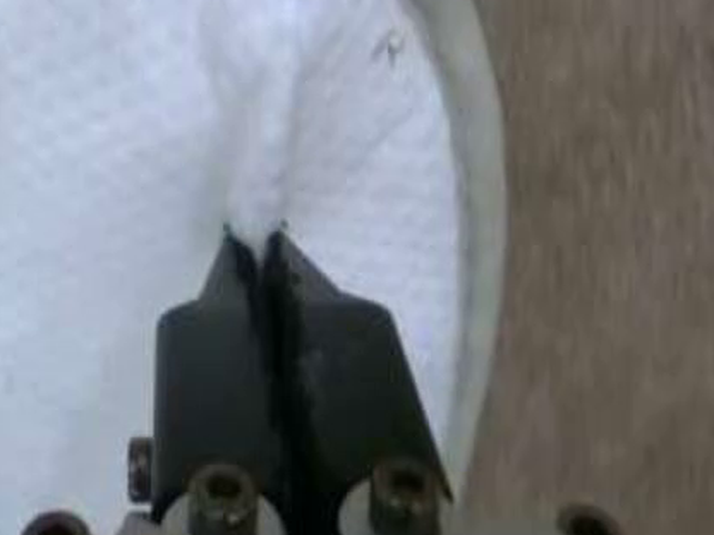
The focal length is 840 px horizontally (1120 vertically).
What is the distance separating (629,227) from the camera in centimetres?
23.8

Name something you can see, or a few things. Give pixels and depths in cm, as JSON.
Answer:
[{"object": "slipper", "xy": [96, 150], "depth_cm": 14.3}]

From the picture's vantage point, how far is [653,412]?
0.251 meters

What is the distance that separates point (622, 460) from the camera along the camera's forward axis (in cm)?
25.4

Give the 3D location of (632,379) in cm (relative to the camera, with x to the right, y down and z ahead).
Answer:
(7.4, 2.3, 24.9)

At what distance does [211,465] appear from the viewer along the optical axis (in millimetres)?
98

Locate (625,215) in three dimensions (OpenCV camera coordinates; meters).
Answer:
(0.069, -0.010, 0.237)

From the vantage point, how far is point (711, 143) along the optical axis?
9.18 inches

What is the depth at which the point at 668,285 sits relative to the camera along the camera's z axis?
0.242 m

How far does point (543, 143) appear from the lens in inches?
9.15

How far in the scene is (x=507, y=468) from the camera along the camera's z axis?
25.5cm
